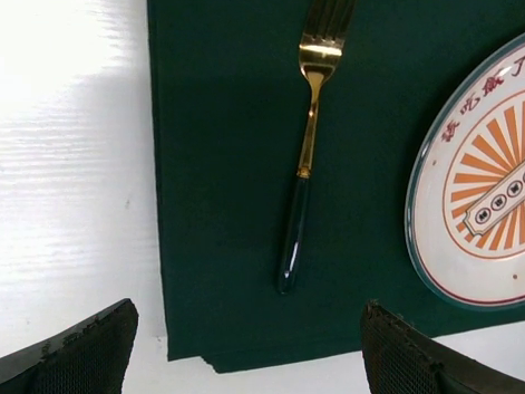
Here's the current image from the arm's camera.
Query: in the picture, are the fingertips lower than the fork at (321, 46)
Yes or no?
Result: yes
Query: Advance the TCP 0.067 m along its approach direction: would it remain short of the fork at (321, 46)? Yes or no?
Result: yes
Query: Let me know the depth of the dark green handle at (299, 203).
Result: about 0.274 m
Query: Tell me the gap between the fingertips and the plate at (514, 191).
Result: about 0.253 m
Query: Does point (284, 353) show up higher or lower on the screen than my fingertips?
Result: lower
